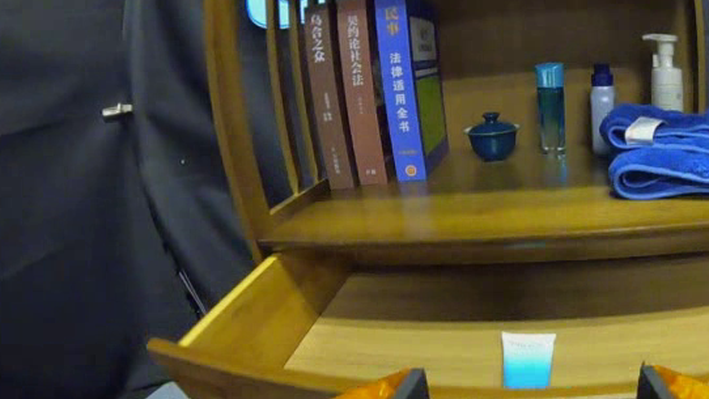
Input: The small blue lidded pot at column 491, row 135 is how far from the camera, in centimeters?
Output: 52.5 cm or so.
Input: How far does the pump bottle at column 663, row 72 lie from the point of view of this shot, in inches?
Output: About 16.6 in from the camera.
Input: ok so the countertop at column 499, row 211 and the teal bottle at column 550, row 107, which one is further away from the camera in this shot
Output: The teal bottle is further.
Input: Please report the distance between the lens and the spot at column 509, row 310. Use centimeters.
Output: 41.4 cm or so.
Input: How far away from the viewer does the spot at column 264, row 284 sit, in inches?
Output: 16.7 in from the camera.
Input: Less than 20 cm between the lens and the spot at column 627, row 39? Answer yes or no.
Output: No.
